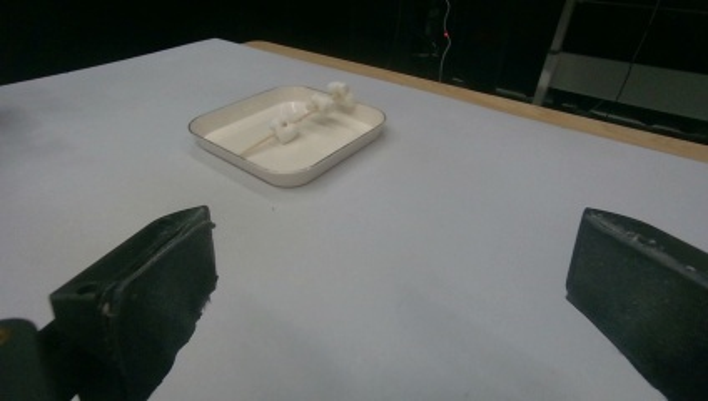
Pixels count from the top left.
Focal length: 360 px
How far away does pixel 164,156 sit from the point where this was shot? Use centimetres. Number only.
33.0
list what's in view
A white tabletop, a shallow off-white tray, a thin stick with white pieces on it, two dark gripper jaws, and a cable and a frame in the dark background.
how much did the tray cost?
Can't tell from the photo.
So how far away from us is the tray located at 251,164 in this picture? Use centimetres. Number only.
29.2
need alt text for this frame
A gripper's two dark jaws over a white table, with a shallow off-white tray holding a stick with white pieces on it.
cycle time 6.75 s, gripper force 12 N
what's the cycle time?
6.75 s
